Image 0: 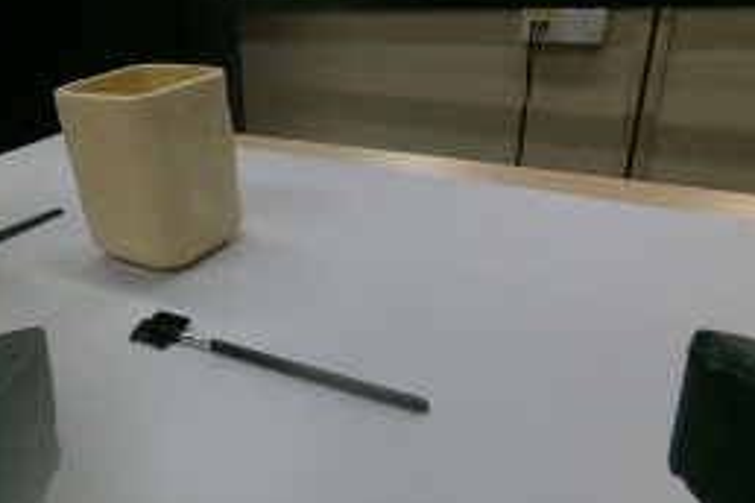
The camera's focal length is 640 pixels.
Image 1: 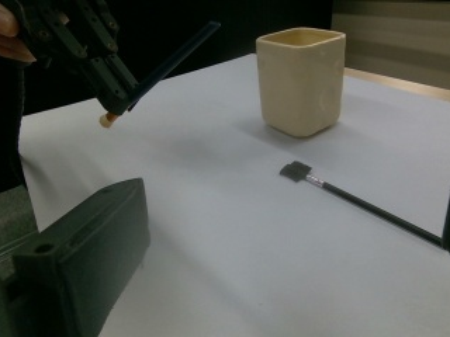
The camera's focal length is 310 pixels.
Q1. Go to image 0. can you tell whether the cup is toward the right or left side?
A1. Left.

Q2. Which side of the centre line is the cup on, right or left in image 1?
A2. Right.

